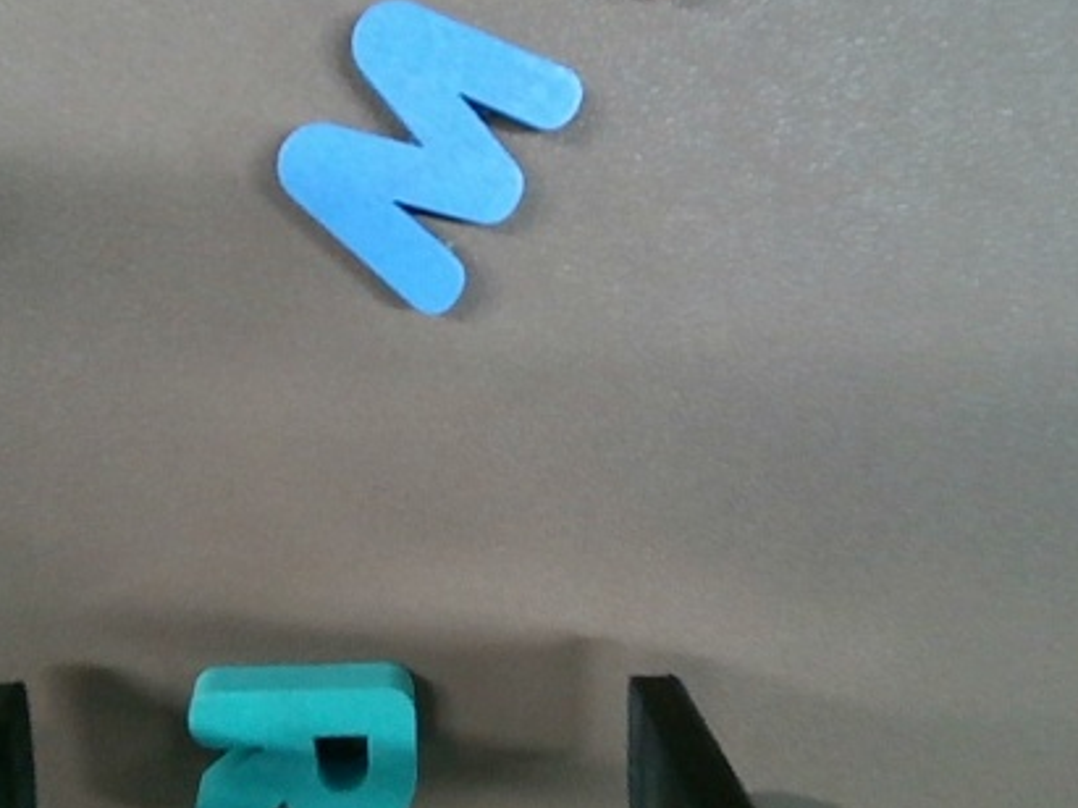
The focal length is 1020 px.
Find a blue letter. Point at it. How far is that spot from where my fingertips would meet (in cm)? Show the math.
Where the fingertips would meet: pixel (332, 693), depth ≈ 16.4 cm
Blue letter: pixel (441, 72), depth ≈ 13.6 cm
Forward = object depth − fingertip depth = 13.6 − 16.4 = -2.8 cm
Right of the fingertips ≈ 1.6 cm
Down from the fingertips ≈ -9.4 cm
Distance = √(forward² + right² + down²) = √((-2.8)² + 1.6² + (-9.4)²) = 9.9 cm
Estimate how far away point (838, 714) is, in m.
0.160
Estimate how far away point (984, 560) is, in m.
0.156
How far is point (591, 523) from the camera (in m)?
0.154
